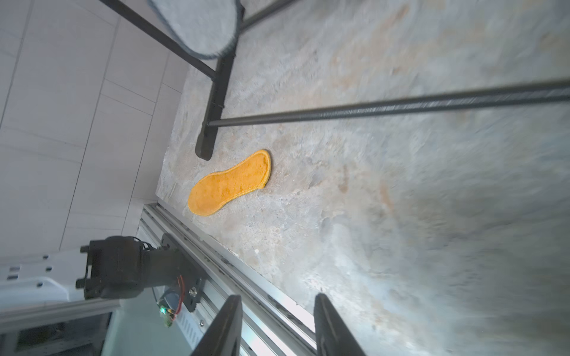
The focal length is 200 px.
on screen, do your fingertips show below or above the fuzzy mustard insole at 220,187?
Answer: below
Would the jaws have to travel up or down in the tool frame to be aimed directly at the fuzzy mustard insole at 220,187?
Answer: down
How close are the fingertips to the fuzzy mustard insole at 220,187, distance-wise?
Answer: 30.7cm
